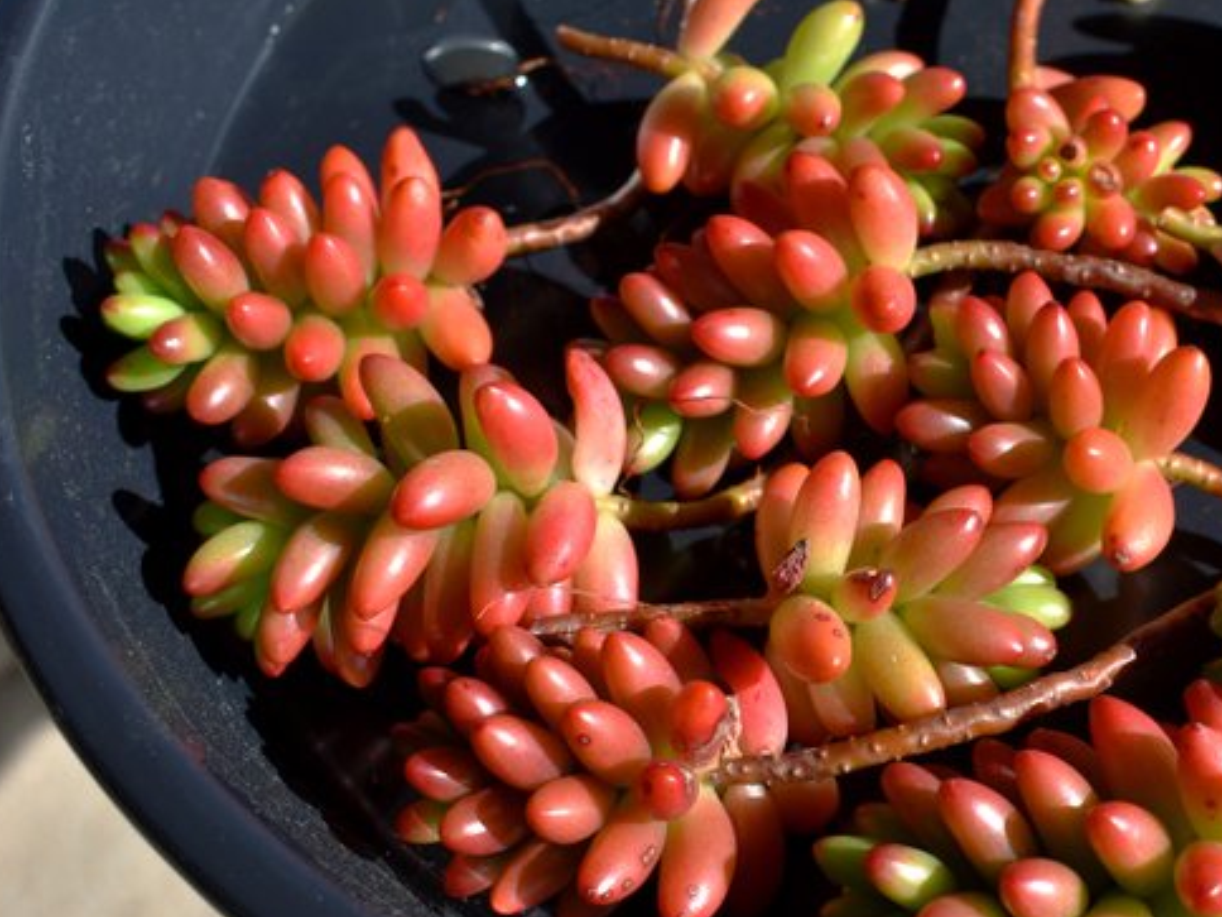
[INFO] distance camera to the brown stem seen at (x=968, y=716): 312 mm.
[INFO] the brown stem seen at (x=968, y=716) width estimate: 3 mm.
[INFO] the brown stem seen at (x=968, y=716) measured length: 55 mm.
